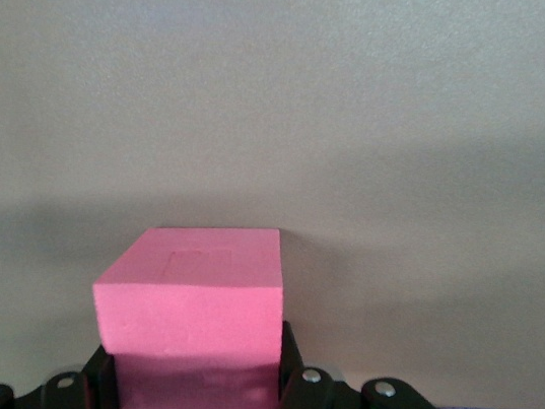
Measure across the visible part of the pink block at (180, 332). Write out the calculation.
Real size ≈ 5.6 cm
Edge pixels: (99, 332), (280, 332)
Size in pixels = 280 − 99 = 181 px
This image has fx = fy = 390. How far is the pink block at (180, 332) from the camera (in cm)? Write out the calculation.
Distance from the camera = focal length × real size / size in pixels = 390 × 5.6 / 181 = 12.1 cm
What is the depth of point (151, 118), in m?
0.17
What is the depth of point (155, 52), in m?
0.17
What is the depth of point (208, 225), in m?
0.18
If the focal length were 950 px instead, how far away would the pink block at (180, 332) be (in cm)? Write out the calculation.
Distance from the camera = focal length × real size / size in pixels = 950 × 5.6 / 181 = 29.4 cm
